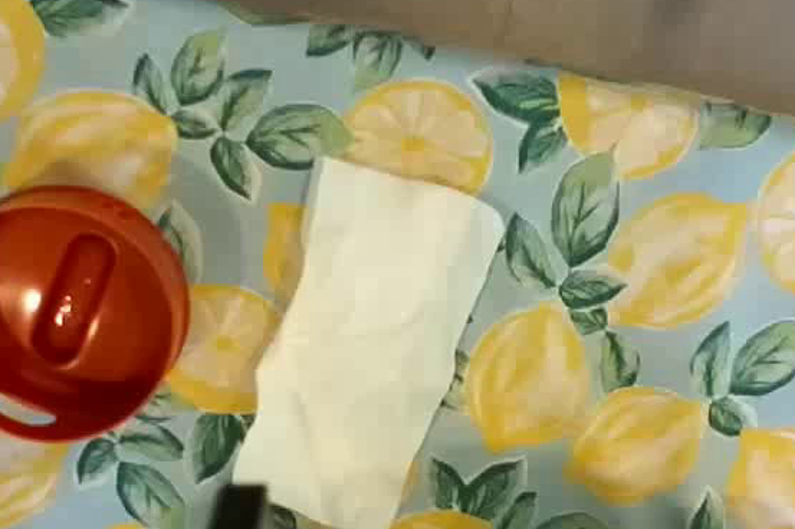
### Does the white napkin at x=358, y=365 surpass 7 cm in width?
yes

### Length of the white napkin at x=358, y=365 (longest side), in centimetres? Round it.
20 cm

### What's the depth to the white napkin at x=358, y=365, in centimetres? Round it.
56 cm

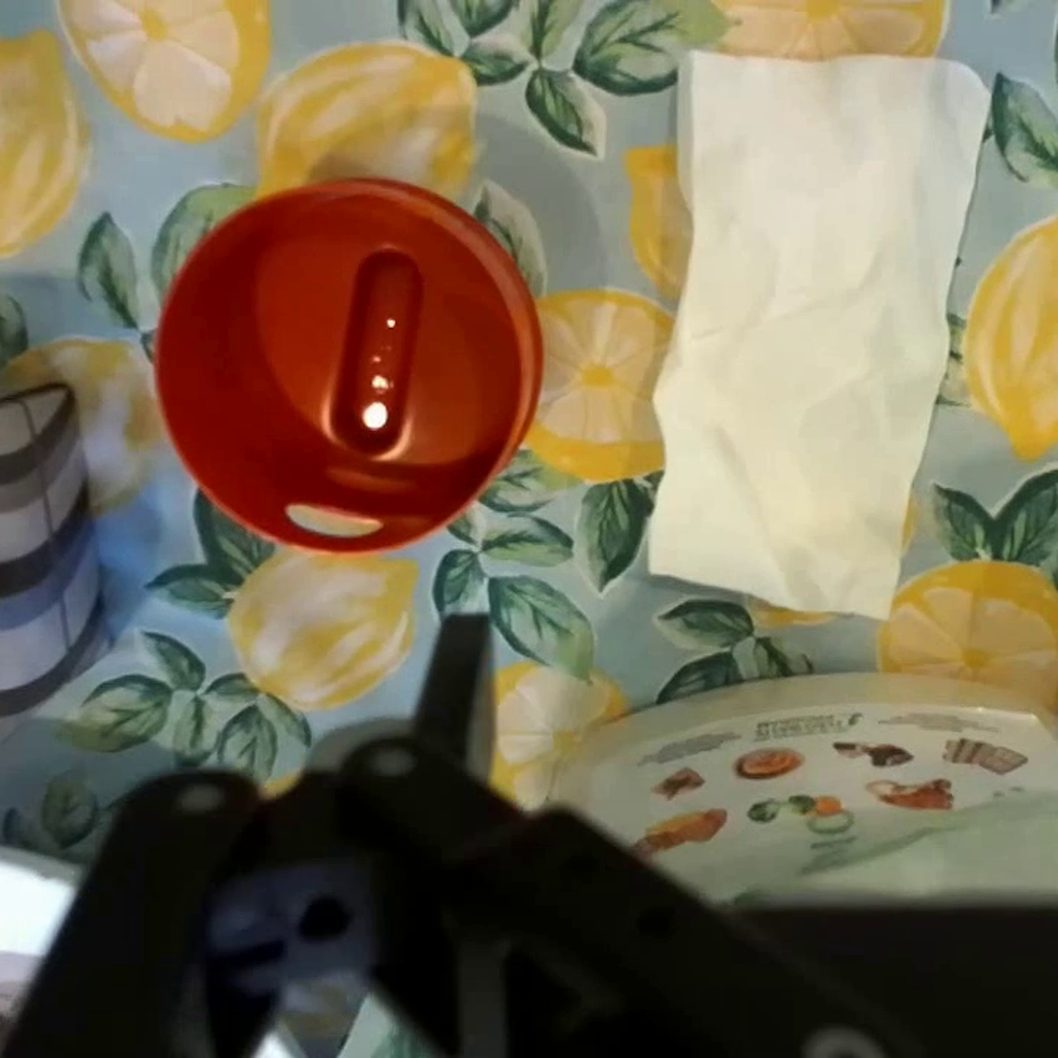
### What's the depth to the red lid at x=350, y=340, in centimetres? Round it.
40 cm

